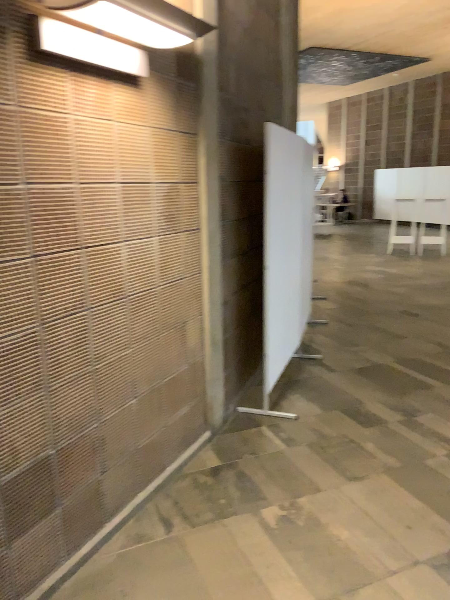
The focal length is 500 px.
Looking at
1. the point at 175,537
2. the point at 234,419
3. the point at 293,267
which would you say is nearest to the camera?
the point at 175,537

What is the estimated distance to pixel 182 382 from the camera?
2.87 m

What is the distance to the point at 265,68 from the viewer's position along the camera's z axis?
409cm

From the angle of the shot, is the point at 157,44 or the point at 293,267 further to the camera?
the point at 293,267

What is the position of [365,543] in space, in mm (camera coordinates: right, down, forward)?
(624, 1103, 2193)

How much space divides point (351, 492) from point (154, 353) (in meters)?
1.24

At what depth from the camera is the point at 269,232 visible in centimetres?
351

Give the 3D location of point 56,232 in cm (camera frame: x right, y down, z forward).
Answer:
(-64, -23, 189)

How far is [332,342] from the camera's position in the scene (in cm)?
491

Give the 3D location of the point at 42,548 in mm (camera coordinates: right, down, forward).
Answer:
(-712, 999, 1951)

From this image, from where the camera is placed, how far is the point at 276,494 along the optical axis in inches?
101

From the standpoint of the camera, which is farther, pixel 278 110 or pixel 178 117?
pixel 278 110

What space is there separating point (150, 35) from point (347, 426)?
8.36 ft

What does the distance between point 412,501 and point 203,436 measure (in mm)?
1245

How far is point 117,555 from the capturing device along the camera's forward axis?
2154mm

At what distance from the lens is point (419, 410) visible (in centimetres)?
346

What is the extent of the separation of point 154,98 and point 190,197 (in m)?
0.57

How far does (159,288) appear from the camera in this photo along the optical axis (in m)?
2.57

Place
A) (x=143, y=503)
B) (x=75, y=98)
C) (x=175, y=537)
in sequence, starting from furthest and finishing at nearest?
(x=143, y=503)
(x=175, y=537)
(x=75, y=98)

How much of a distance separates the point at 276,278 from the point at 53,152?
211cm

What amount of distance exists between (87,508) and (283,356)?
2.20m

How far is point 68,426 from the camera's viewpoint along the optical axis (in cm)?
203

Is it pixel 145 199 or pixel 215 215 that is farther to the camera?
pixel 215 215
